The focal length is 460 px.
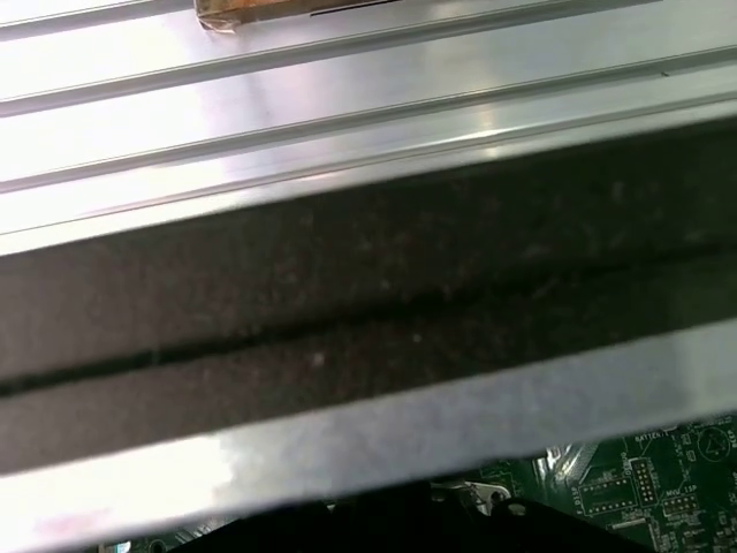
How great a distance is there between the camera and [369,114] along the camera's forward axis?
215 mm

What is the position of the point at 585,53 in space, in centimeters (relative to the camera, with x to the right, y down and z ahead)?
(10.5, -11.1, 21.8)

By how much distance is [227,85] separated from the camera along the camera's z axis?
0.707 feet

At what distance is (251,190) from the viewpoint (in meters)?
0.210

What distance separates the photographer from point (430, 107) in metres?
0.215

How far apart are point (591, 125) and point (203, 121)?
18.3 cm

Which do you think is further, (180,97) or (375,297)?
(180,97)

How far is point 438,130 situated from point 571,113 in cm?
6.4

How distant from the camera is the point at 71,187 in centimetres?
21.0

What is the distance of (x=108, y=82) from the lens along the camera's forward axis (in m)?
0.216

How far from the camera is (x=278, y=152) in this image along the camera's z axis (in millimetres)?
212

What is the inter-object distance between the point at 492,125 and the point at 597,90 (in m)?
0.054

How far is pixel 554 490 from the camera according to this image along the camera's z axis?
0.549 ft

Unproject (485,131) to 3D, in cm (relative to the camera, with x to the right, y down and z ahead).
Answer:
(5.5, -7.1, 21.3)

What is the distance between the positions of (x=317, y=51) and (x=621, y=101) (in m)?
0.147

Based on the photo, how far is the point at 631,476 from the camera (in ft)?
0.552

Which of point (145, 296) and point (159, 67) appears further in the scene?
point (159, 67)

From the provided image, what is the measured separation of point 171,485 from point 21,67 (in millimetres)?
270

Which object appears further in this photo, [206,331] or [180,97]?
[180,97]

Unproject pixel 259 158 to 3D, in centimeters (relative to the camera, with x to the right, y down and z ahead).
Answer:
(-5.0, -5.8, 21.2)

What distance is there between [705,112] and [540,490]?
189 mm
